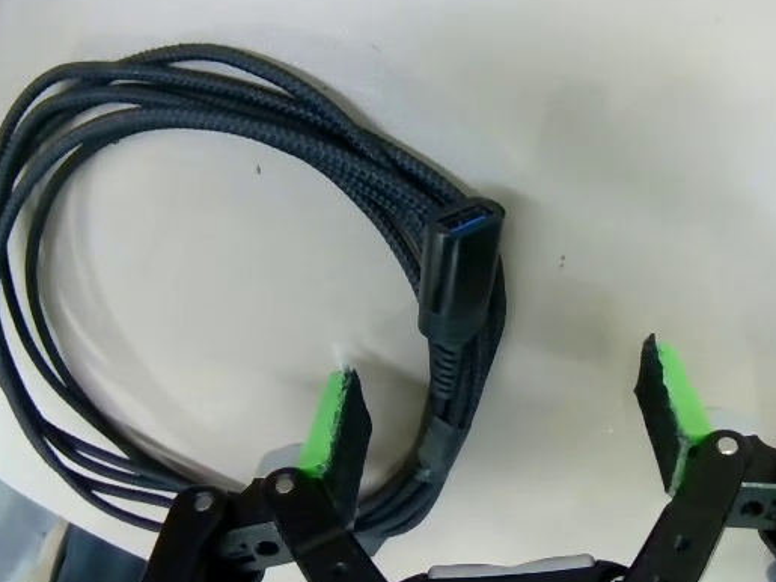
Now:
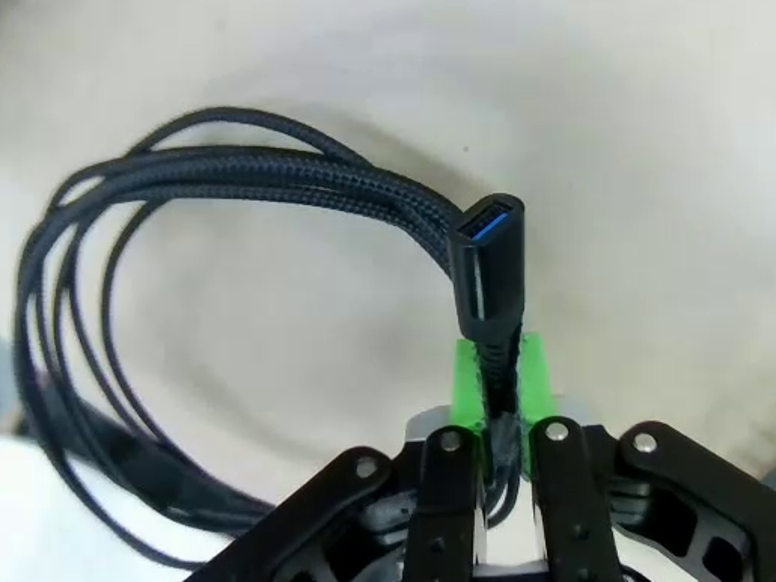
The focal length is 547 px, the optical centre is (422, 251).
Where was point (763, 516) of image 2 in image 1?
on the gripper
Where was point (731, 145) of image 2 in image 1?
[753, 167]
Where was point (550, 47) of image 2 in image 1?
[502, 93]
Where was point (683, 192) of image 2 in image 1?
[702, 237]
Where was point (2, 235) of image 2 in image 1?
out of view
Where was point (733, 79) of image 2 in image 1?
[742, 84]
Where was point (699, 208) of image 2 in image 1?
[725, 251]
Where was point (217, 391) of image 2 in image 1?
hidden
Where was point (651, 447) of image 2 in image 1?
on the gripper
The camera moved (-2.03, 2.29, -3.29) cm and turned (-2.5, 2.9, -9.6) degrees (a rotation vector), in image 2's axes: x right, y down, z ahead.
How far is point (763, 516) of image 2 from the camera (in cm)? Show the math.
In image 1: it moves with the camera, so can't triangulate
Depth by eye ≈ 7.4 cm
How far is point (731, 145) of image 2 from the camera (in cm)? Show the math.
In image 1: (753, 167)
Lens distortion: too large to triangulate
Depth by eye ≈ 16.5 cm
